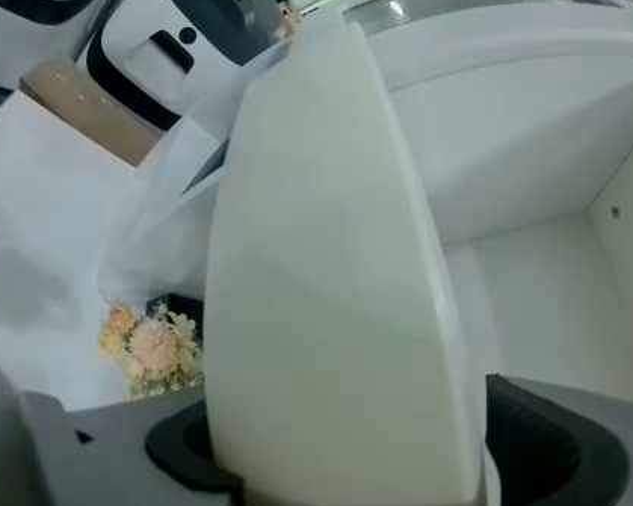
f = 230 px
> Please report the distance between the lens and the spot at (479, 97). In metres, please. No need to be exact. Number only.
0.10
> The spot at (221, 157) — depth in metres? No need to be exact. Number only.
0.34
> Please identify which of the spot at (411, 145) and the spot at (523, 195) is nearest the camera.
spot at (411, 145)
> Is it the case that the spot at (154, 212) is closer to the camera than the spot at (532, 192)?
no
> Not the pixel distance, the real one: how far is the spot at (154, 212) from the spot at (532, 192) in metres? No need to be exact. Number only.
0.47
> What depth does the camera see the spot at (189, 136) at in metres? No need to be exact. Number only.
0.38
